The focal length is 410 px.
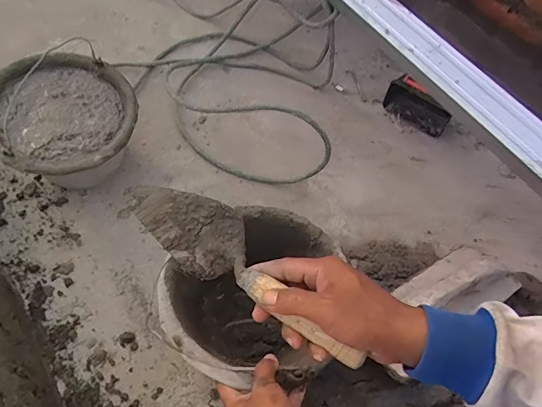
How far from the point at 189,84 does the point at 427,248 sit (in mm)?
608

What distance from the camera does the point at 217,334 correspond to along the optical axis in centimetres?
65.3

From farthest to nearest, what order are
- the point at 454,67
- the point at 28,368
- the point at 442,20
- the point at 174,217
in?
the point at 442,20
the point at 454,67
the point at 28,368
the point at 174,217

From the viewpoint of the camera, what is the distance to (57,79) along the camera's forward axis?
0.73 metres

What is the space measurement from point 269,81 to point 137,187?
56.4 cm

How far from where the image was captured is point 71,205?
30.79 inches

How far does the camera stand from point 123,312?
2.269 feet

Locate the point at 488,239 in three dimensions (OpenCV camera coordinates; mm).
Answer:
(404, 67, 769)

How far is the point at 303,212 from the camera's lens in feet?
2.58

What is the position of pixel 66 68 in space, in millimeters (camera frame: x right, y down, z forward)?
(-369, -243, 748)

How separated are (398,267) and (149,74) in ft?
2.20

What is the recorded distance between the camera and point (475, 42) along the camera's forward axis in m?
0.89

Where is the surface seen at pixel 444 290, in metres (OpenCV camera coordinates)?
(0.251, 0.126, 0.599)

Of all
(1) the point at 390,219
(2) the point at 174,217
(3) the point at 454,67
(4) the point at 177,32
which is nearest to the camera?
(2) the point at 174,217

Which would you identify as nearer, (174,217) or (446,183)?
(174,217)

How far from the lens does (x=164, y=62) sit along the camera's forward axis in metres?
0.94

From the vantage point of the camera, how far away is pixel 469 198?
821mm

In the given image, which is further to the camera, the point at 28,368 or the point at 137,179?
the point at 137,179

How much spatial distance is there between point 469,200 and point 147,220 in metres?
0.65

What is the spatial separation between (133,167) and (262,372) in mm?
525

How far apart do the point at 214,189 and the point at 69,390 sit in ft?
1.33

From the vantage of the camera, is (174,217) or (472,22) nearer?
(174,217)

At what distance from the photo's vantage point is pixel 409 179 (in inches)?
33.32
